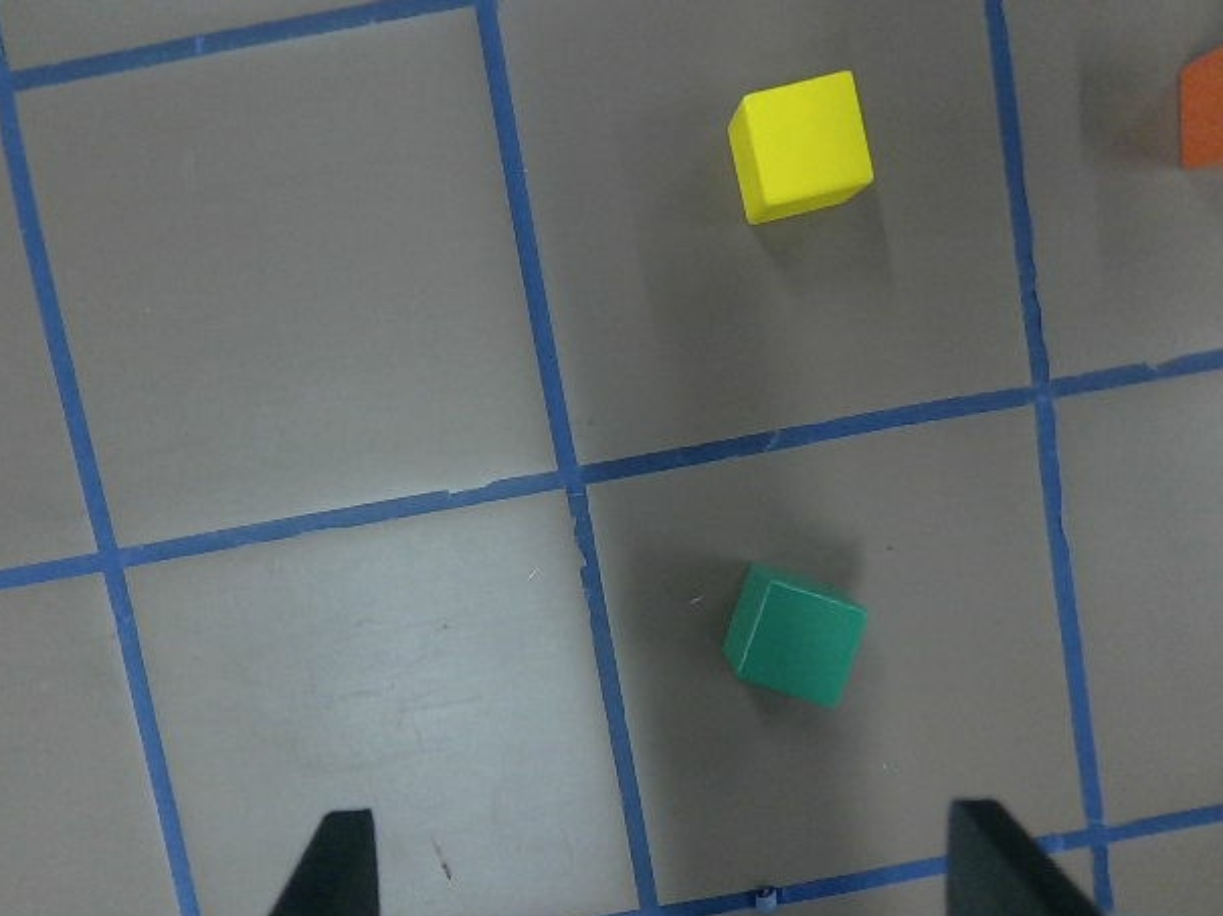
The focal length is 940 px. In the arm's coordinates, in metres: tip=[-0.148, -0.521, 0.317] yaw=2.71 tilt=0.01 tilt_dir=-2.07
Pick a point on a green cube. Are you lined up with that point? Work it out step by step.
Green cube: at (793, 627)
Going straight down, the gripper lands at: (605, 543)
Gap right in the picture ~ 0.085 m
Gap up in the picture ~ -0.032 m
Picture right, in the arm's axes = (cos(yaw), sin(yaw)) = (cos(2.71), sin(2.71)) = (-0.908, 0.418)
Picture up, in the arm's axes = (-sin(yaw), cos(yaw)) = (-0.418, -0.908)
Move = gap right * picture right + gap up * picture up = 0.085 * (-0.908, 0.418) + (-0.032) * (-0.418, -0.908) = (-0.064, 0.065) m
Target = tip + move = (-0.148, -0.521) + (-0.064, 0.065) = (-0.212, -0.456) m
Distance to move = sqrt((-0.064)**2 + 0.065**2) = 0.091 m
Lined up (within 0.02 m)? 0.091 >= 0.02, so no
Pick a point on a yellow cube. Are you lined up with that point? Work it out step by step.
Yellow cube: at (799, 140)
Going straight down, the gripper lands at: (605, 543)
Gap right in the picture ~ 0.085 m
Gap up in the picture ~ 0.187 m
Picture right, in the arm's axes = (cos(yaw), sin(yaw)) = (cos(2.71), sin(2.71)) = (-0.908, 0.418)
Picture up, in the arm's axes = (-sin(yaw), cos(yaw)) = (-0.418, -0.908)
Move = gap right * picture right + gap up * picture up = 0.085 * (-0.908, 0.418) + 0.187 * (-0.418, -0.908) = (-0.155, -0.134) m
Target = tip + move = (-0.148, -0.521) + (-0.155, -0.134) = (-0.303, -0.655) m
Distance to move = sqrt((-0.155)**2 + (-0.134)**2) = 0.205 m
Lined up (within 0.02 m)? 0.205 >= 0.02, so no
